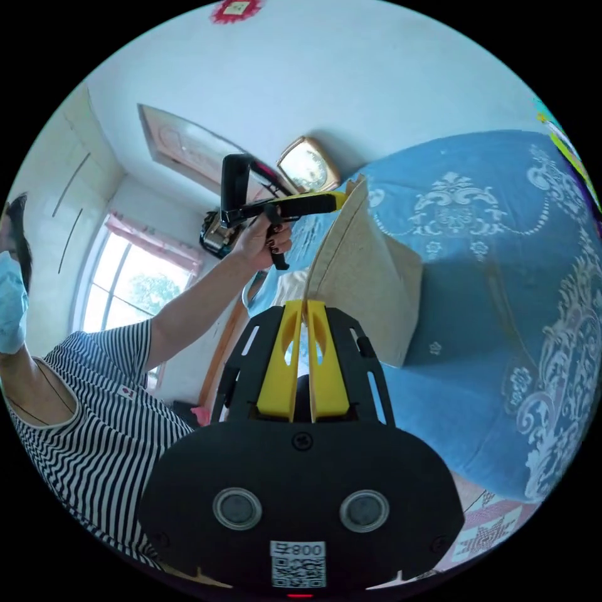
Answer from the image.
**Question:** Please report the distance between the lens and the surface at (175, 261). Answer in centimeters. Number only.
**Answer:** 323.0

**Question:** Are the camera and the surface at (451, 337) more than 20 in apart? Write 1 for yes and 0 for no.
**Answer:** 0

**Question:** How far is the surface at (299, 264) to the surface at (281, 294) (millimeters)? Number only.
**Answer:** 241

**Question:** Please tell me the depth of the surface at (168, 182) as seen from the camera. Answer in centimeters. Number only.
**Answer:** 228.8

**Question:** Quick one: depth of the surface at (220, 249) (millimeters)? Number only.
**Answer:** 2982

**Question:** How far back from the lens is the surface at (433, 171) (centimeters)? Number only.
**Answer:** 52.4

